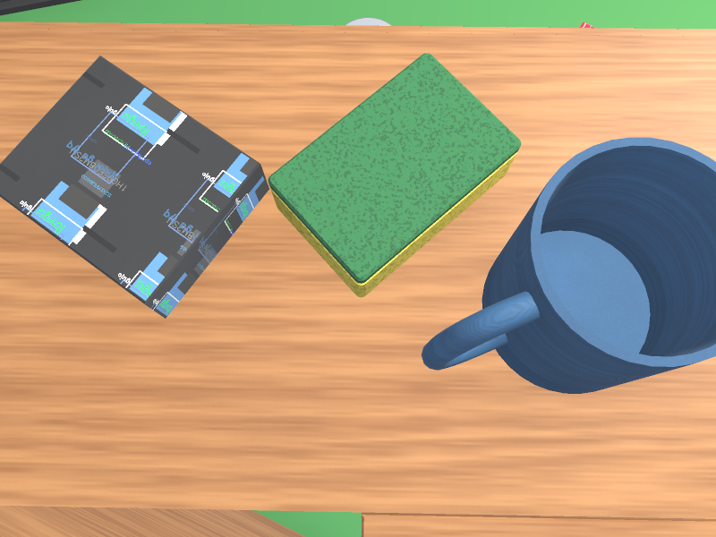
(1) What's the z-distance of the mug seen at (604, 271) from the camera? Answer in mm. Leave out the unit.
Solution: 295
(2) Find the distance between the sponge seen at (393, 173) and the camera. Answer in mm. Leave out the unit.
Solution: 278
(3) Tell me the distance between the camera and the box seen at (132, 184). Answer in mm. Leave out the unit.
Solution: 280
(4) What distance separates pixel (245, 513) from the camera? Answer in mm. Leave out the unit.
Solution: 663
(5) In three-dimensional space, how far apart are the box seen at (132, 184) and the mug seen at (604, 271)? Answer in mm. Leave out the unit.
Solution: 205
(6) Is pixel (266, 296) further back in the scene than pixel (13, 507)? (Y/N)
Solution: N
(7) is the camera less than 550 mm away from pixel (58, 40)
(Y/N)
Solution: Y
